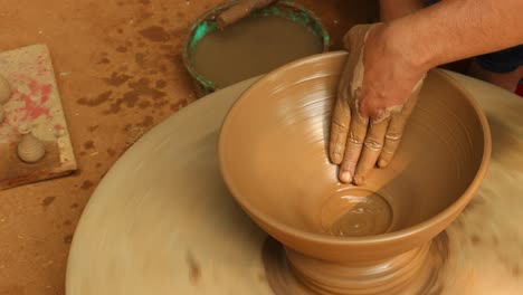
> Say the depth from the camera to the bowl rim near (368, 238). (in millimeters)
1064 millimeters from the camera.
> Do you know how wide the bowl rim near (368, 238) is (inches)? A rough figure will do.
The bowl rim near (368, 238): about 11 inches.
